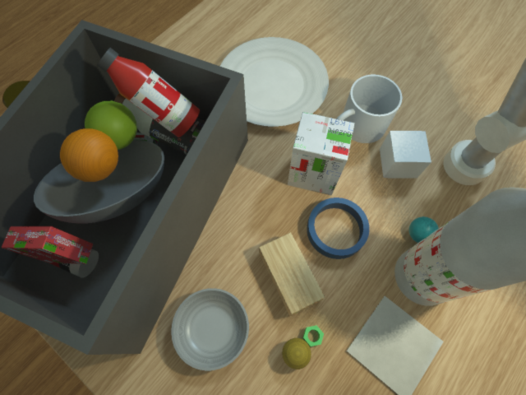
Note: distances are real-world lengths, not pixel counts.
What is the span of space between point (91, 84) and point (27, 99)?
120 millimetres

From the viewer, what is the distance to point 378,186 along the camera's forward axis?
61.7 cm

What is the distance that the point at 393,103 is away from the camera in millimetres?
621

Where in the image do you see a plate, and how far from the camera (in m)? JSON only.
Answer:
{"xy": [279, 80], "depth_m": 0.700}

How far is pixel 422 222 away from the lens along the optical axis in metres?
0.550

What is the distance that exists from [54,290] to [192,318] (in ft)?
0.703

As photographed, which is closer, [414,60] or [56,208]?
[56,208]

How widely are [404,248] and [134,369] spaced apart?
1.443 ft

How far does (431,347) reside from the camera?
20.25 inches

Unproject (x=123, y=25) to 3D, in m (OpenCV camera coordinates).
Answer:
(-0.695, -0.855, 1.813)

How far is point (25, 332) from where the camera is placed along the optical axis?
4.123 feet

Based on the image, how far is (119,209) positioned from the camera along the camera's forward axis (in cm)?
46.9

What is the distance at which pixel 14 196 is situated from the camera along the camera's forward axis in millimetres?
518

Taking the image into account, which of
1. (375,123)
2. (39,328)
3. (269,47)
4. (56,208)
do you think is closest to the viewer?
(39,328)

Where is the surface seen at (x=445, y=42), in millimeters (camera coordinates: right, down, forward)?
(374, -317, 743)

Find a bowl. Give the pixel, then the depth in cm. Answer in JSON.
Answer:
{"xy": [103, 192], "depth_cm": 56.1}

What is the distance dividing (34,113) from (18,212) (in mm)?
149

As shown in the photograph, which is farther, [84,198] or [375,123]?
[375,123]

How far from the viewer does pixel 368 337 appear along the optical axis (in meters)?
0.519
